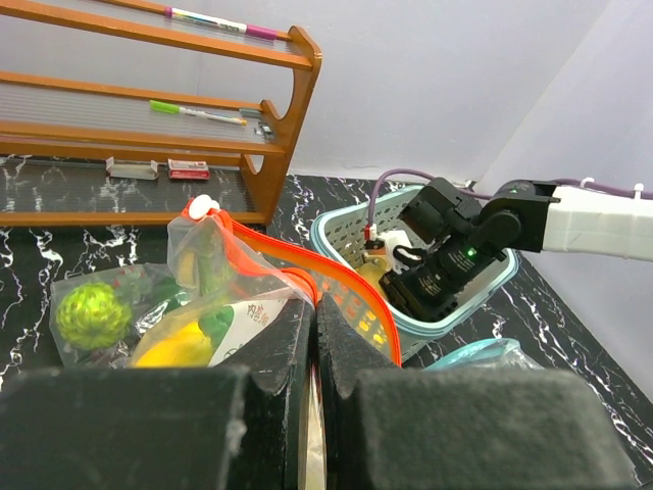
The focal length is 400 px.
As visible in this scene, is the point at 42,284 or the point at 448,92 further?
the point at 448,92

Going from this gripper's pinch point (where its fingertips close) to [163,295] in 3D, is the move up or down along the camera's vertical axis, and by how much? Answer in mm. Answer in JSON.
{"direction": "down", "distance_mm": 31}

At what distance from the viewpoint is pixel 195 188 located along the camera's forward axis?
71.8cm

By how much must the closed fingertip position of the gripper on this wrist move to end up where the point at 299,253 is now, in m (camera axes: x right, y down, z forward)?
(-0.008, -0.016, 0.050)

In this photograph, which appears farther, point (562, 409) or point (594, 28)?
point (594, 28)

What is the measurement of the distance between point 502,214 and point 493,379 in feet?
1.359

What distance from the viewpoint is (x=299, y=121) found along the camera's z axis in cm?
56.8

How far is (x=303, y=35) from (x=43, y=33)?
38.0 cm

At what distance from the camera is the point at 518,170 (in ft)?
3.278

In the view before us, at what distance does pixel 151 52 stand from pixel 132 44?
1.16 inches

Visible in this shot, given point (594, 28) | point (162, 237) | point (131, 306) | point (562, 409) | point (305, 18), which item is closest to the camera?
point (562, 409)

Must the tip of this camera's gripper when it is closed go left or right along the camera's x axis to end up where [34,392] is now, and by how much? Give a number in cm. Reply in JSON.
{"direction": "left", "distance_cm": 2.2}

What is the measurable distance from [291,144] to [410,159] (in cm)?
47.2

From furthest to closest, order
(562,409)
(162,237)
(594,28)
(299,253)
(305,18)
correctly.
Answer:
1. (594,28)
2. (305,18)
3. (162,237)
4. (299,253)
5. (562,409)

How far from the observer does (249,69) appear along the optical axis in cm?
70.7

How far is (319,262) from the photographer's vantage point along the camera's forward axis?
0.659 feet

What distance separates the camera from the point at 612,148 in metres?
0.806

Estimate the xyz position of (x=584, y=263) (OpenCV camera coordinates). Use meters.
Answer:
(0.569, 0.034, 0.851)

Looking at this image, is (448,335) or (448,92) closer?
(448,335)

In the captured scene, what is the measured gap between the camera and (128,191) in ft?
2.163

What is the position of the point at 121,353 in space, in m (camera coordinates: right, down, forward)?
(-0.212, 0.113, 0.427)

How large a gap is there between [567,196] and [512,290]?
45.9cm

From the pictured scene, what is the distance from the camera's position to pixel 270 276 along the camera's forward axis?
0.490ft

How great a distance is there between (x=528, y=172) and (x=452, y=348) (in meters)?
0.568

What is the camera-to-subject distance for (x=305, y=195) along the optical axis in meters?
0.814

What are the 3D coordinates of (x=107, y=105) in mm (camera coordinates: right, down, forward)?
(-292, -197, 548)

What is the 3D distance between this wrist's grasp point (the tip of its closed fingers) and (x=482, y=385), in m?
0.117
